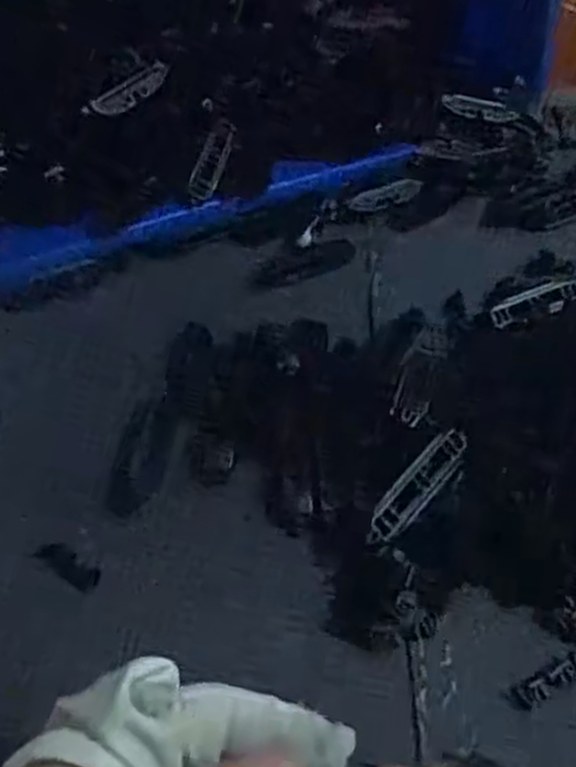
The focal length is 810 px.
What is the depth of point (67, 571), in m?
0.418
